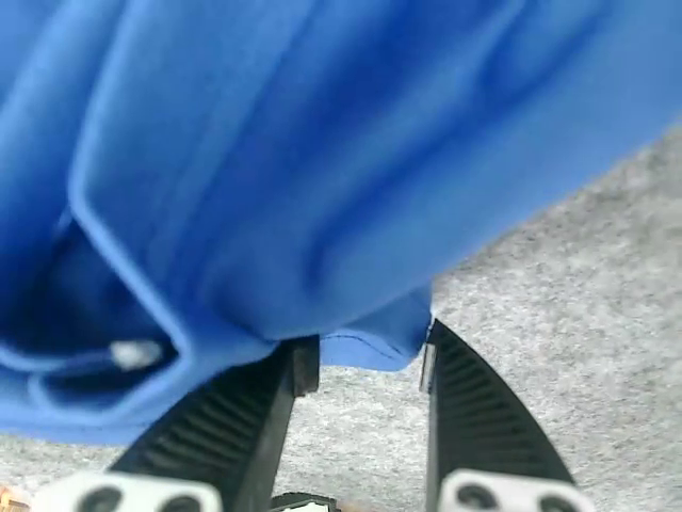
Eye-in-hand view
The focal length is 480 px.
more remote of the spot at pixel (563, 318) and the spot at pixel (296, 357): The spot at pixel (563, 318)
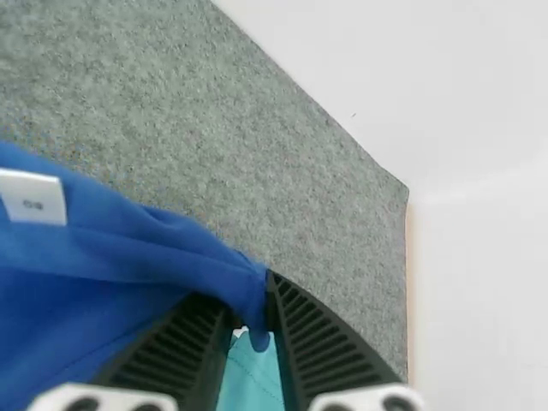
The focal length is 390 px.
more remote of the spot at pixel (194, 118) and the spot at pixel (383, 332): The spot at pixel (383, 332)
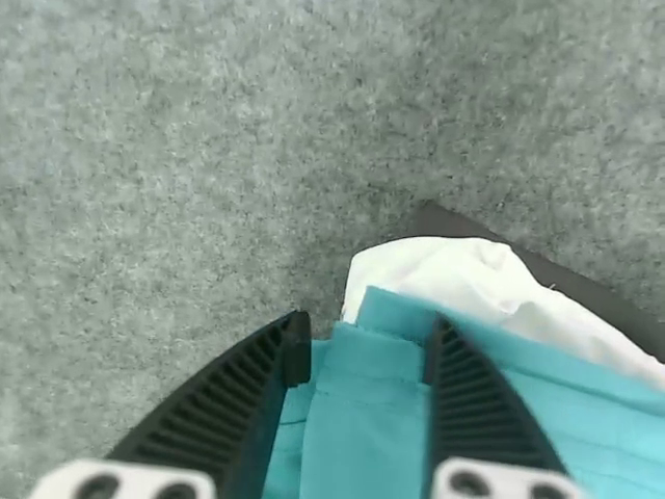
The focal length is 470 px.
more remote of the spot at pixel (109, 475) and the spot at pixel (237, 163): The spot at pixel (237, 163)
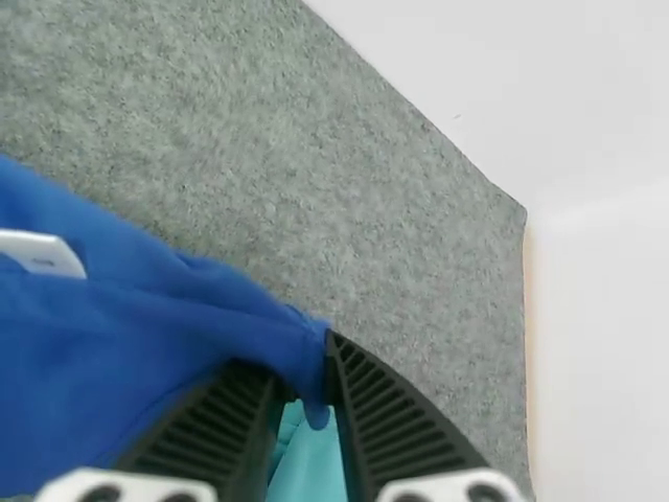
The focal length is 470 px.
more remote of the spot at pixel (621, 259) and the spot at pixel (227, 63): The spot at pixel (621, 259)
